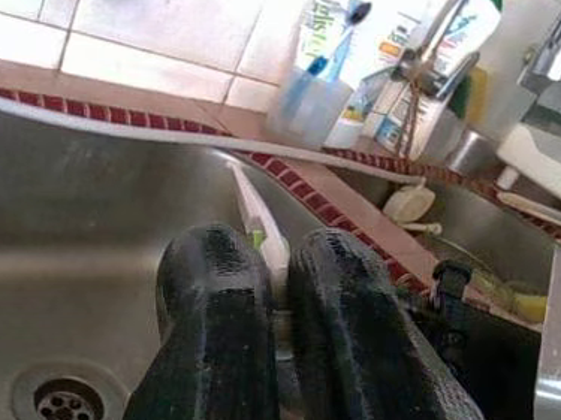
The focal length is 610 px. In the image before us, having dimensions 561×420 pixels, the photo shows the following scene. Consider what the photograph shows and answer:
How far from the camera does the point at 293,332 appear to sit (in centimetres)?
9.3

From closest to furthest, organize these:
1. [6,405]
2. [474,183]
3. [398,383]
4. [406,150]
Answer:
[398,383] < [6,405] < [406,150] < [474,183]

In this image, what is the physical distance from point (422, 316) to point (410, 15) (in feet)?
1.708

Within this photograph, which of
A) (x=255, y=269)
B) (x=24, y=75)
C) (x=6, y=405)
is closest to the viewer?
(x=255, y=269)

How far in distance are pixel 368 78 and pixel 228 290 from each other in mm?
619

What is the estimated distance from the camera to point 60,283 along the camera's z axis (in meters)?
0.511

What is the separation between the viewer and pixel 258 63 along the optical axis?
670 millimetres

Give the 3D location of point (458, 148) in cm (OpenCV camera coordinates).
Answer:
(26.3, -9.1, 92.0)

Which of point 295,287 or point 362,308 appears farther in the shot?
point 295,287

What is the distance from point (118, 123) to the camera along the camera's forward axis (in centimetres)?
49.1

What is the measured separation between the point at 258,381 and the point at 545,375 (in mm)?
85

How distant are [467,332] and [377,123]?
66.6 centimetres

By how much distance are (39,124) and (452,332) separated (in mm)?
352

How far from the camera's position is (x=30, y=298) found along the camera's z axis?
48.0 cm

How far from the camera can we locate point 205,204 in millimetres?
572

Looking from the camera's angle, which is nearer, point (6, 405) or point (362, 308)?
point (362, 308)

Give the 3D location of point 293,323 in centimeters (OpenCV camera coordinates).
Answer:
(0.2, 1.8, 9.4)

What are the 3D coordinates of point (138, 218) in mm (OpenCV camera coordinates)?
(-132, 8, 554)

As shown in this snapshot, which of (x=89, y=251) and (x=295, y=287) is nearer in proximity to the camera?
(x=295, y=287)

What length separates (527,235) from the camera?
0.879 meters

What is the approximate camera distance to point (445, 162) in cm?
91.4

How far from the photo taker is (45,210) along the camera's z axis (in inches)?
19.14

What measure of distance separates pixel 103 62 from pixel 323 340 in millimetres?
530
